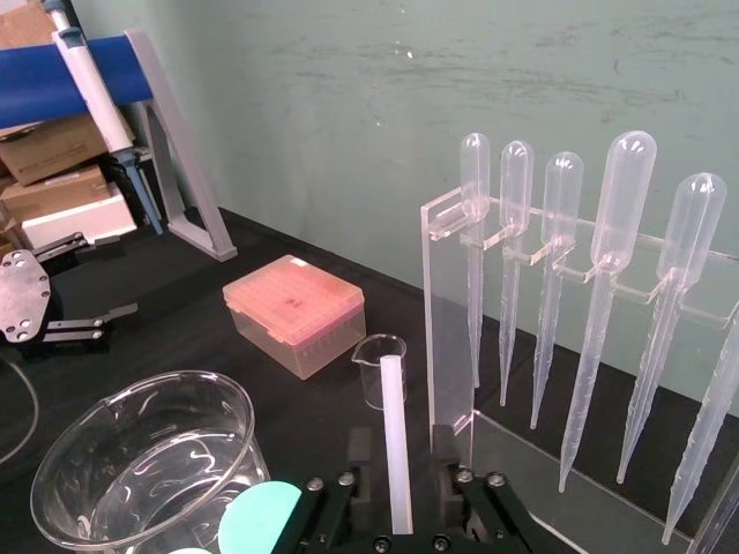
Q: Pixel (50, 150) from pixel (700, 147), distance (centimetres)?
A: 175.9 centimetres
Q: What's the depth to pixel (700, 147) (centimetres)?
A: 47.7 centimetres
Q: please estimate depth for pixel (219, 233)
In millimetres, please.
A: 591 millimetres
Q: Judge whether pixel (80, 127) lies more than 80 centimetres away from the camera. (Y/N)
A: Y
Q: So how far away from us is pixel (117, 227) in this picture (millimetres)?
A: 1528 millimetres
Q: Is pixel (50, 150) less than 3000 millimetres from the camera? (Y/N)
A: Y
